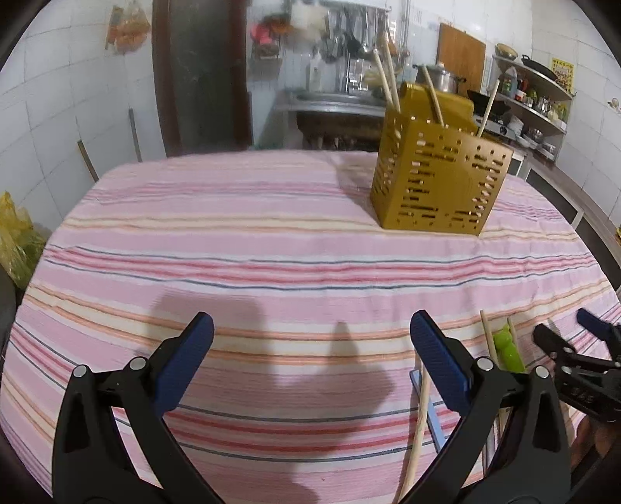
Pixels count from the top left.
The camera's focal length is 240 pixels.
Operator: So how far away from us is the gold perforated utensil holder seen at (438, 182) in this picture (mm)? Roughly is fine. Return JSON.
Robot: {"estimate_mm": 225}
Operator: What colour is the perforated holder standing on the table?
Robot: The holder is a gold or mustard yellow colour.
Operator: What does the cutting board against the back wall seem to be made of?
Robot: Wood
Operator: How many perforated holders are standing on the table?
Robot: Just one
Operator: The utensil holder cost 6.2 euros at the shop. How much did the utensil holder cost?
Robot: 6.2 euros
